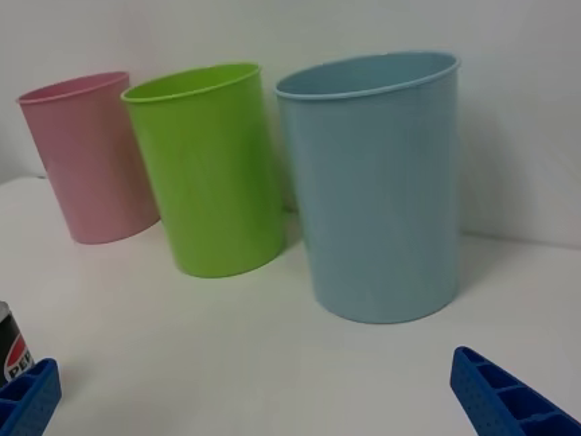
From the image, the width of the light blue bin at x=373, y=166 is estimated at 14.1 cm.
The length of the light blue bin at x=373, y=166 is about 26.5 cm.
